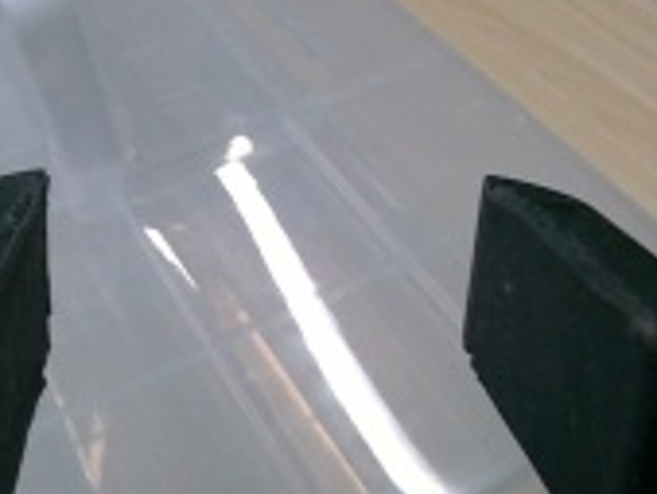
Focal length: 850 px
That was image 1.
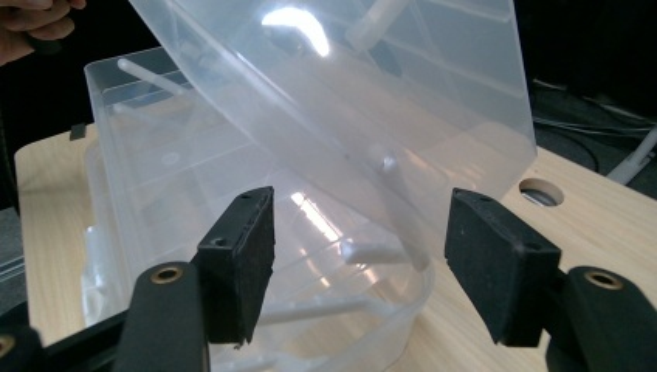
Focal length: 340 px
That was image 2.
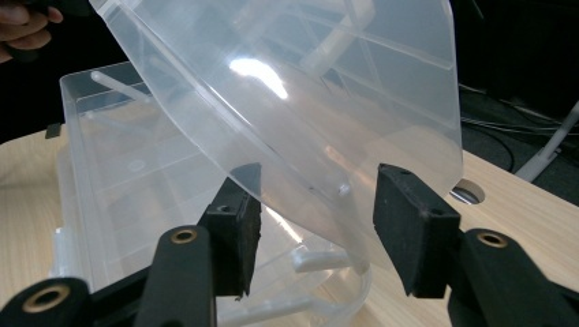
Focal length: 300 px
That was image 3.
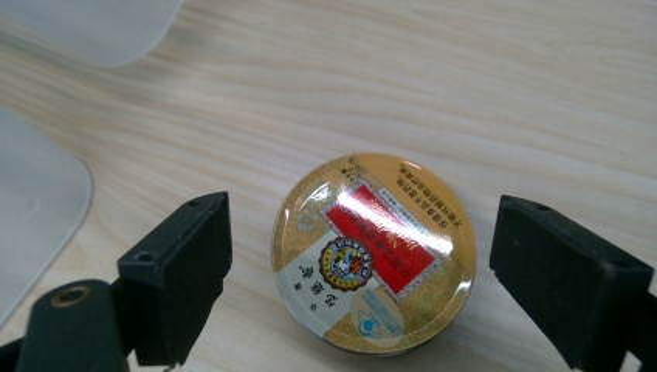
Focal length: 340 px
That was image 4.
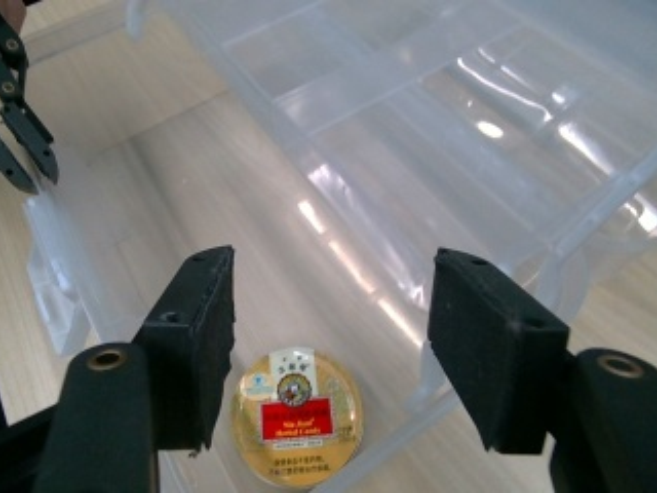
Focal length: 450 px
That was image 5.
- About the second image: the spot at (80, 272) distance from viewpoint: 35cm
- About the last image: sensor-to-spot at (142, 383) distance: 6cm
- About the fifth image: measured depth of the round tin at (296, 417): 23cm
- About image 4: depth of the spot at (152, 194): 15cm
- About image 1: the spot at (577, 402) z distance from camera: 9cm
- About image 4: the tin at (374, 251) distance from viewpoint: 11cm
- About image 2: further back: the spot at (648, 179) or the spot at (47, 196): the spot at (648, 179)
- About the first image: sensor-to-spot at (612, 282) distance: 8cm
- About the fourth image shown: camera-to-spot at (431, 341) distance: 12cm
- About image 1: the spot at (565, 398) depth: 9cm
